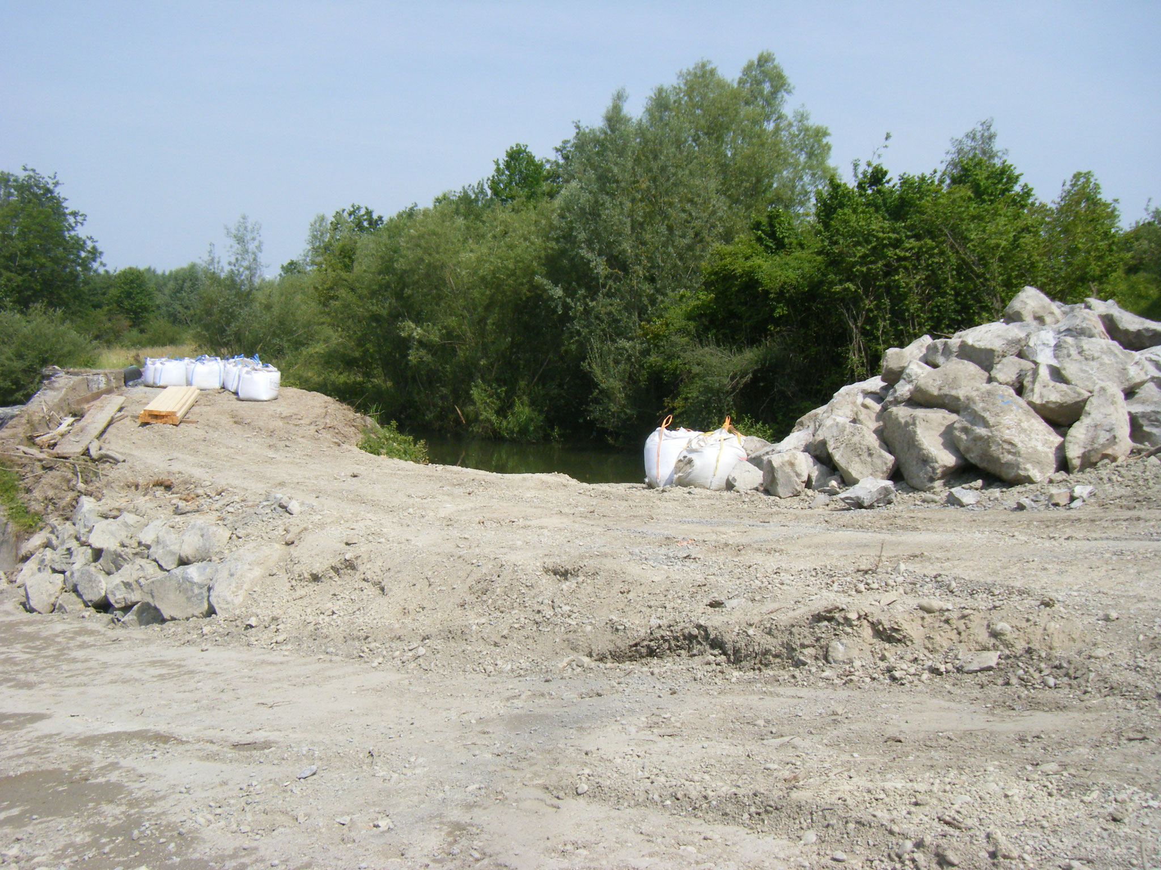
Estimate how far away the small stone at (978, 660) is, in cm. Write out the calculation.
Opposite edges: (961, 664), (998, 657)
Real size ≈ 21.2 cm
Size in pixels = √((998 - 961)² + (664 - 657)²) = 38 px
Focal length ≈ 810 px
Depth = focal length · real size / size in pixels = 810 · 21.2 / 38 = 451.9 cm
